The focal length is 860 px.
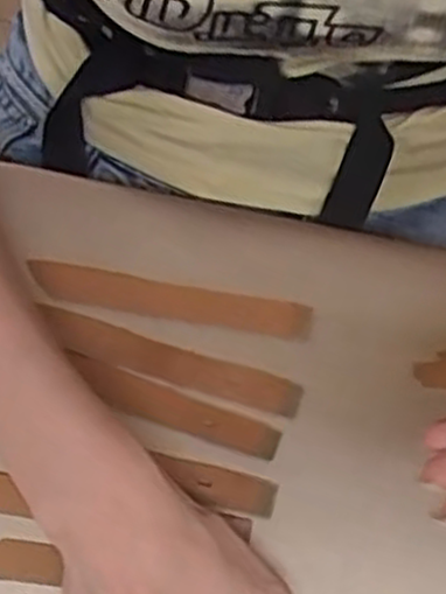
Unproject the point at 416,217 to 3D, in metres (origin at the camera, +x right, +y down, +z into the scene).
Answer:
(0.107, -0.043, 0.493)

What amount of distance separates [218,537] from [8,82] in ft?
0.988

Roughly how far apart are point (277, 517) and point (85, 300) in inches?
5.08

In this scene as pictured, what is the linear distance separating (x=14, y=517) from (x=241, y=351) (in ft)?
0.401

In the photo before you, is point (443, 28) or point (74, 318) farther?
point (74, 318)

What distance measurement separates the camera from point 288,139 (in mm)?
441

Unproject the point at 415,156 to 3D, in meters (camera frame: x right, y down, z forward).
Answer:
(0.099, -0.071, 0.461)

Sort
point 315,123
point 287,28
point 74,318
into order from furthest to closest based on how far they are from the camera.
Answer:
1. point 315,123
2. point 74,318
3. point 287,28

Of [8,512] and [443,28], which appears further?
[8,512]

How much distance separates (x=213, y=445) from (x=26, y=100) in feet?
0.788

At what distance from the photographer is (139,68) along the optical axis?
0.437 meters

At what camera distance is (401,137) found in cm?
45.1

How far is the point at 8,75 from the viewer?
0.503 meters

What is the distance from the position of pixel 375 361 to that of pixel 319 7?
15.5cm

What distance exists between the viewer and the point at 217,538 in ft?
1.063

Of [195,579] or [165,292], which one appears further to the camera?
[165,292]

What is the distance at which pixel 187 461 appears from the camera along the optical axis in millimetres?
359

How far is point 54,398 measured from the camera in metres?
0.315

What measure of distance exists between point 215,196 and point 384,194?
0.088m

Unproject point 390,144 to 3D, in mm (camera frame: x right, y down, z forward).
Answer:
(83, -74, 443)

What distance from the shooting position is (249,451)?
1.189 feet

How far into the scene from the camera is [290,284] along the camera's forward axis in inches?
15.55

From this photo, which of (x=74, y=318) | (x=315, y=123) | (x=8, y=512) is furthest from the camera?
(x=315, y=123)
